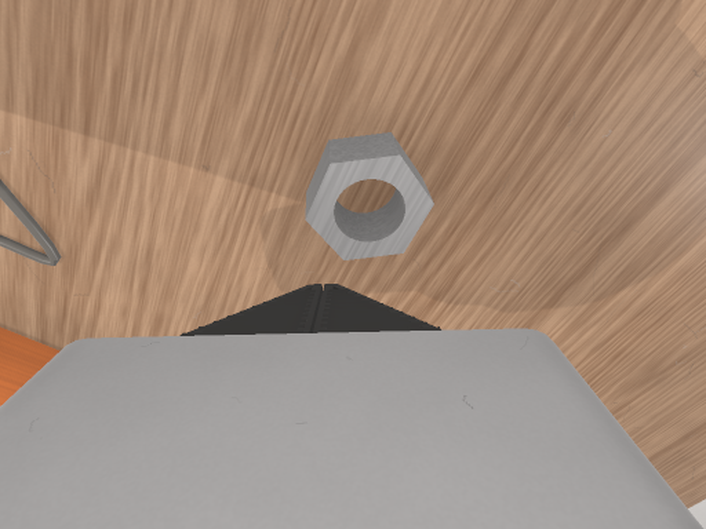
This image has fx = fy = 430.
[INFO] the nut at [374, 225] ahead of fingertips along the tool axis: 2.0cm.
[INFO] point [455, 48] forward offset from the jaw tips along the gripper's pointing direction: 1.7cm.
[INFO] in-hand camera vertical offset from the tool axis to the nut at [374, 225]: 2.1cm up.
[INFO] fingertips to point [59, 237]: 10.8cm.
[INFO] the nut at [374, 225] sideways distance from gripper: 1.8cm right.
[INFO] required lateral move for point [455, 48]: Right.
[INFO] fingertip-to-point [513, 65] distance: 10.0cm.
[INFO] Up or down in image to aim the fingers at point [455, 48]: Up.
